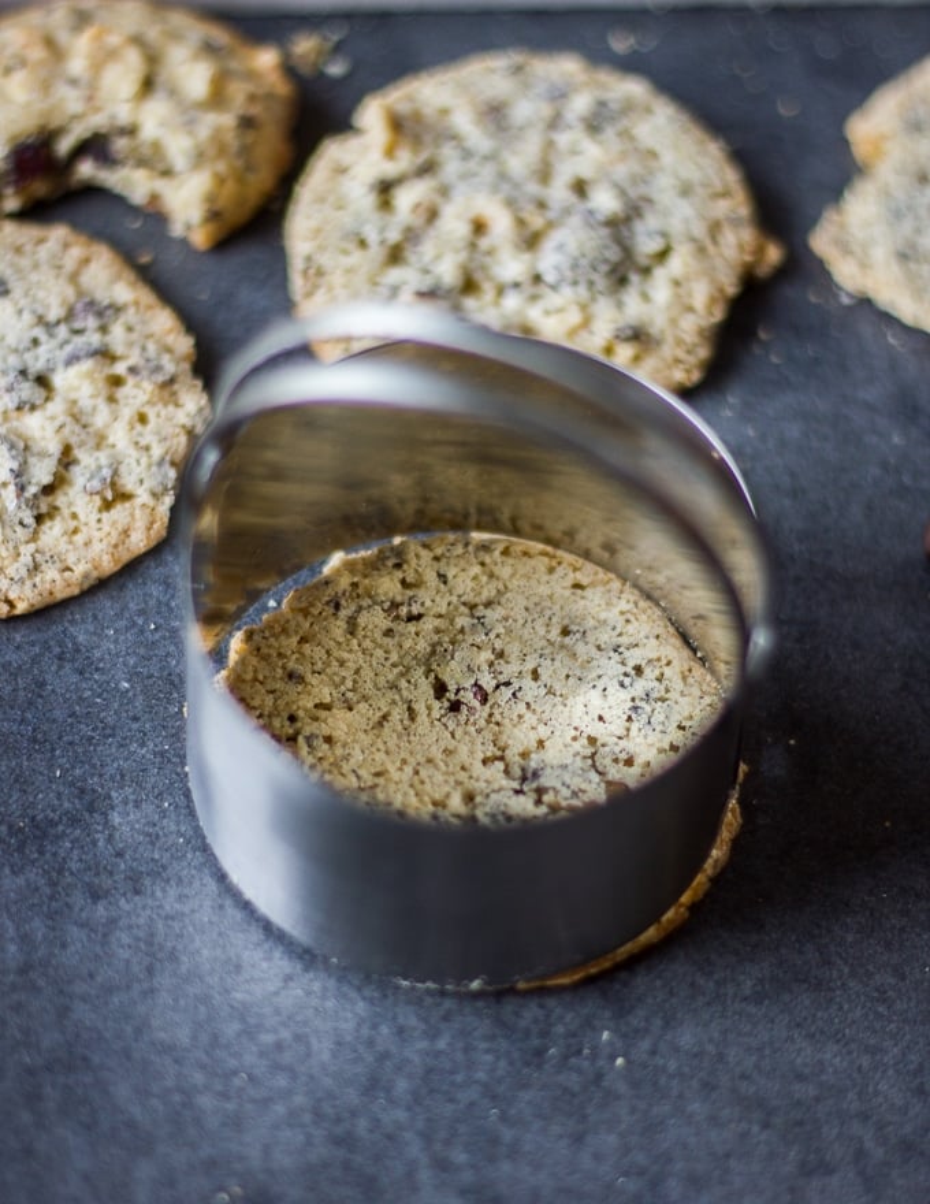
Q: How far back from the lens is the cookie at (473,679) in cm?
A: around 30.0cm
